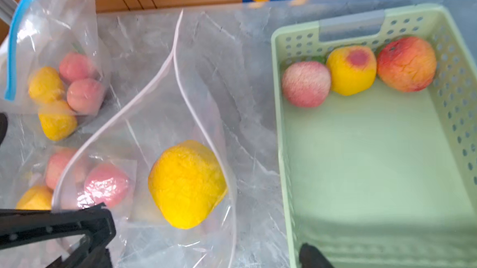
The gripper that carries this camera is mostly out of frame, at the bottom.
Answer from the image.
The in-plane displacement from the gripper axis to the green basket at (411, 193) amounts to 245 millimeters right and 148 millimeters down.
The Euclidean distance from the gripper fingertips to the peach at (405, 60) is 371 millimeters.
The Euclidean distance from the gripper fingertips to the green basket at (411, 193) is 344 millimeters.
